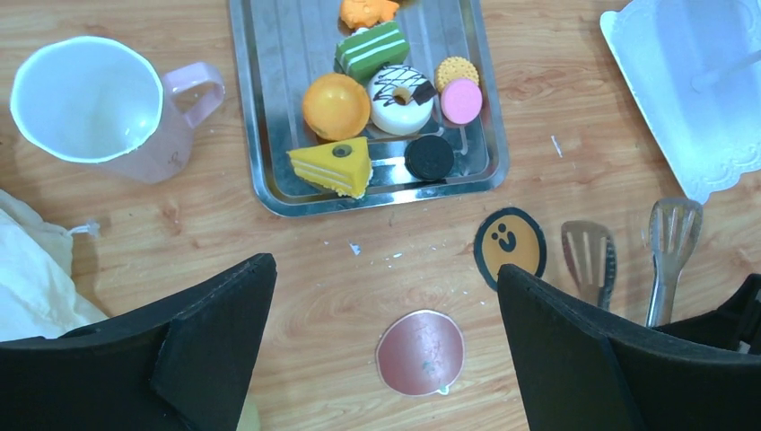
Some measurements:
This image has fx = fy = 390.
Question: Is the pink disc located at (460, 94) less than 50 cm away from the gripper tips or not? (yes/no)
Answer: Yes.

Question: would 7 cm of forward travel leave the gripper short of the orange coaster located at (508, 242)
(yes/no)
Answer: Yes.

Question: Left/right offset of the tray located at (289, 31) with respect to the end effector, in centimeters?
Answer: Left: 10.3 cm.

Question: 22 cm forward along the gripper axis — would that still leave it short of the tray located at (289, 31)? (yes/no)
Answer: Yes.

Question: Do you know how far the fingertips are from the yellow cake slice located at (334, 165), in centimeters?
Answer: About 20.0 cm.

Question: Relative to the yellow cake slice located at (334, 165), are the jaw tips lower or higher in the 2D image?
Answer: Lower.

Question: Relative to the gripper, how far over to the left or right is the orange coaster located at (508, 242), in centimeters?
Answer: Right: 12.5 cm.

